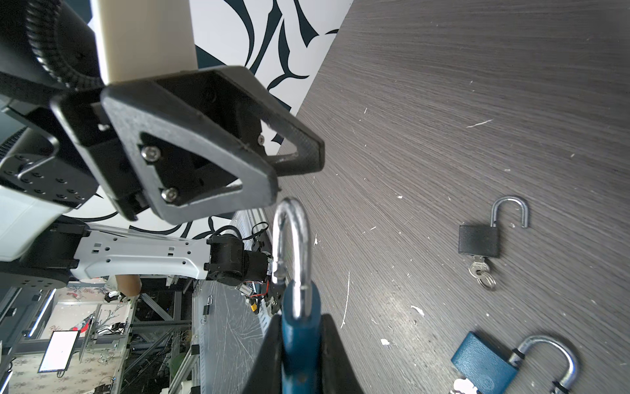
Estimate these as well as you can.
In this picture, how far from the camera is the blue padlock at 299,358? approximately 0.067 metres
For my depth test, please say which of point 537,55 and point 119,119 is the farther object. point 537,55
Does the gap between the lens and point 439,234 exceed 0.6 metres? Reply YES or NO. NO
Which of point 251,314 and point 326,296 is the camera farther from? point 251,314
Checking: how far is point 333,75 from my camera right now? approximately 0.517 metres
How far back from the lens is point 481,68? approximately 0.266 metres
